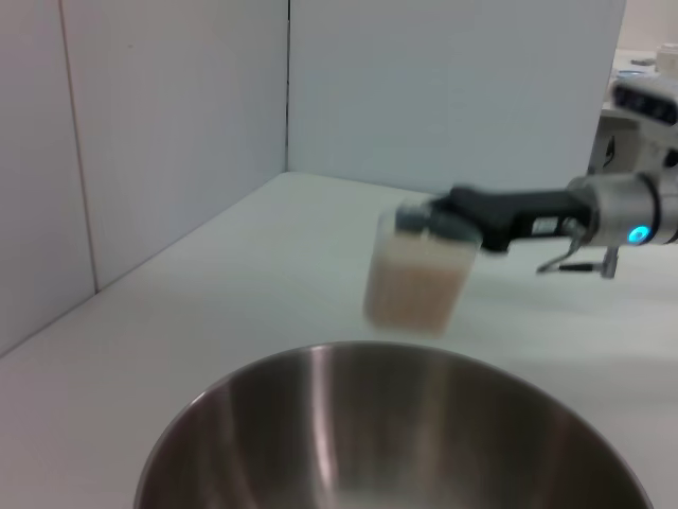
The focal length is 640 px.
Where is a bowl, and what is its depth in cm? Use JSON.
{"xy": [363, 424], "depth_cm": 37.7}
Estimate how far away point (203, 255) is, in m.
0.665
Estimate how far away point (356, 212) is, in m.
0.786
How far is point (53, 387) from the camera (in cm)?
46.9
